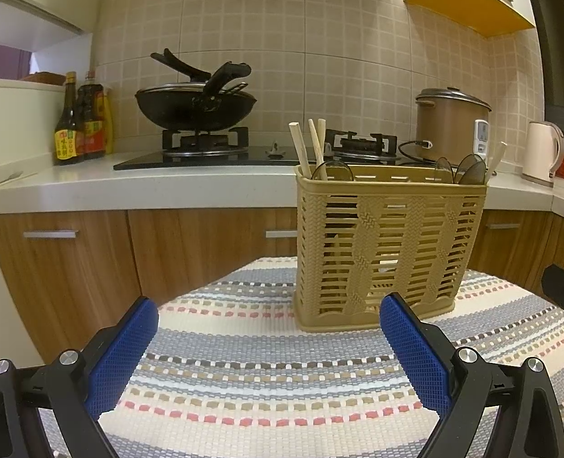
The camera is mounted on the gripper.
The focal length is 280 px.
Q1. From the spot at (70,161), how far is the spot at (352,189)? Measure in centimeters.
A1. 75.2 centimetres

Q2. From this vantage point, how far off is the spot at (405,129)? Measure in centimeters.
A2. 97.8 centimetres

Q3. please estimate depth for the spot at (261,152)
Measure in centimeters.
A3. 64.0 centimetres

Q4. depth of the spot at (374,436)
Measure in centimeters.
A4. 14.3 centimetres

Q5. Could you estimate how far the spot at (302,352) is from the camera? Measure in centimeters.
A5. 22.5 centimetres

